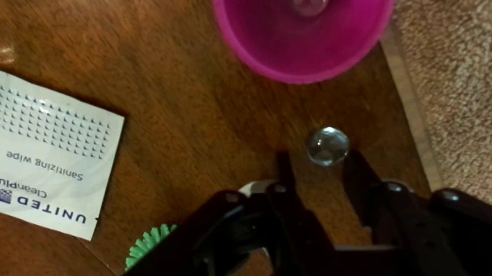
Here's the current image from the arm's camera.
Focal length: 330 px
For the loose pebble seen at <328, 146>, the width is 2.1 centimetres.
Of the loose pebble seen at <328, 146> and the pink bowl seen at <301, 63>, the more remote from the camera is the loose pebble.
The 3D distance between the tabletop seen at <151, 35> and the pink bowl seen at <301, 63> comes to 6.7 centimetres.
